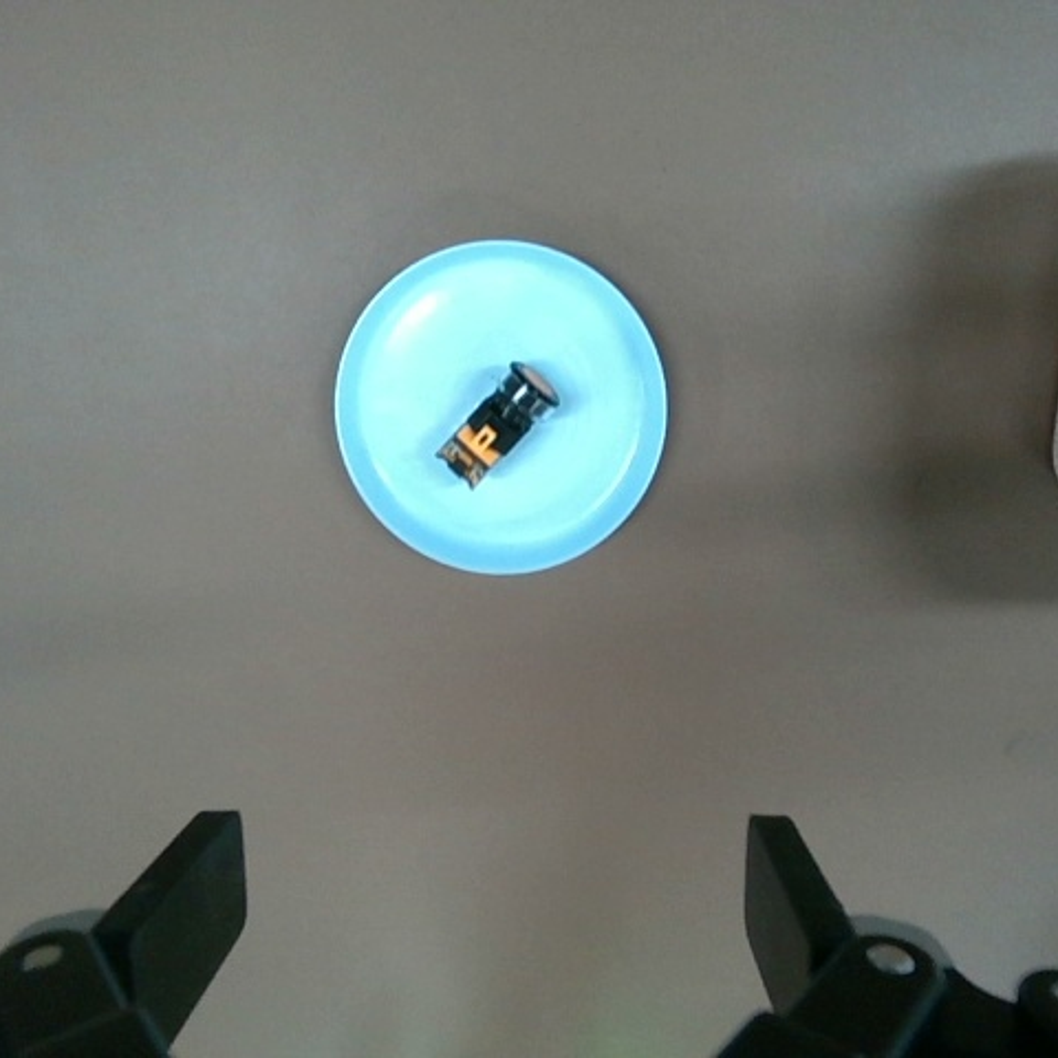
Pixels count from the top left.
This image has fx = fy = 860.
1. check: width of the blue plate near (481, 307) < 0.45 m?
Yes
